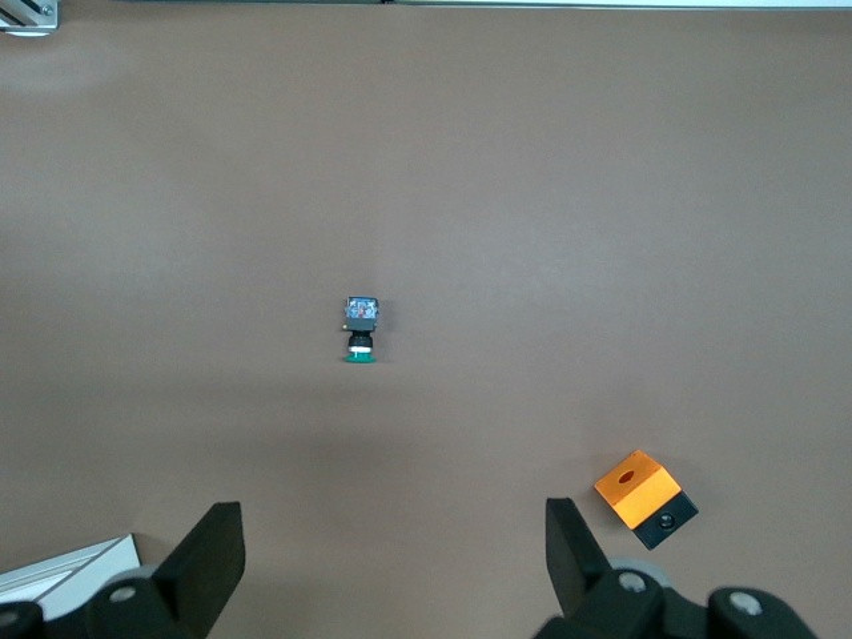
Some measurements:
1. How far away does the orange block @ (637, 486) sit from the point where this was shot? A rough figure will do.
565 millimetres
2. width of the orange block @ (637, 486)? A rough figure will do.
70 millimetres
